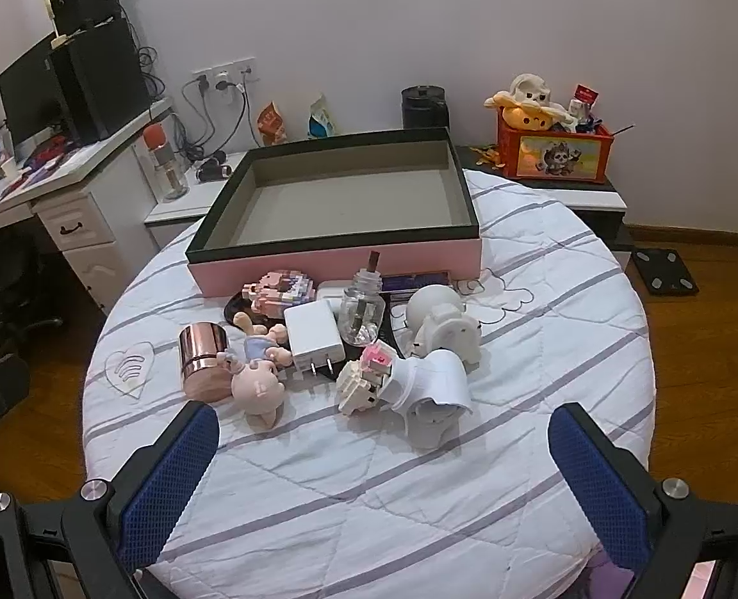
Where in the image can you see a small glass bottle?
(362,312)

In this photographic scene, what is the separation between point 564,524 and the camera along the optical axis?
0.199 metres

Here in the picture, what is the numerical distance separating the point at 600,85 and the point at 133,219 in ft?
5.183

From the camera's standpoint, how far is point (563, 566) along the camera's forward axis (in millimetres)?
183

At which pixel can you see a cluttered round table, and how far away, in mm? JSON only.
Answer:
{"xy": [362, 496], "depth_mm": 236}

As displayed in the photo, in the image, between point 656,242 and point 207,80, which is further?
point 656,242

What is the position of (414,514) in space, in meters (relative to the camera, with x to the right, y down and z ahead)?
(0.028, 0.136, 0.223)

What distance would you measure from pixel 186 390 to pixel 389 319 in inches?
7.10

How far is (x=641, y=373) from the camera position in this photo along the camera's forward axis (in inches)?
10.36

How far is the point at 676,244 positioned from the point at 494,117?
104.1 centimetres

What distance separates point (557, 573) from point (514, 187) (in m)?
0.429

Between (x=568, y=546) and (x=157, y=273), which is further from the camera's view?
(x=157, y=273)

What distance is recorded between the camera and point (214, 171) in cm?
119.6

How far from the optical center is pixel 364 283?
1.013 ft

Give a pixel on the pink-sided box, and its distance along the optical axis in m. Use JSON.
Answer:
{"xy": [343, 256], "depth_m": 0.353}

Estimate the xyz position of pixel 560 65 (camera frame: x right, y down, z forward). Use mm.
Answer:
(603, -743, 984)

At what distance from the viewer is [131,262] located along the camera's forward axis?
1.087 m

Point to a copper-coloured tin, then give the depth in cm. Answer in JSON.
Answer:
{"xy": [202, 362], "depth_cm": 28.6}

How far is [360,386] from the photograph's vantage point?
263 millimetres

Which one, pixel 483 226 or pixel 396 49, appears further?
pixel 396 49

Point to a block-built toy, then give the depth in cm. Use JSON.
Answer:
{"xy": [362, 384], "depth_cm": 26.3}

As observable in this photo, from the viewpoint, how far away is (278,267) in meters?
0.363

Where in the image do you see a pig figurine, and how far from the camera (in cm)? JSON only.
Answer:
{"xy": [256, 388], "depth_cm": 26.8}
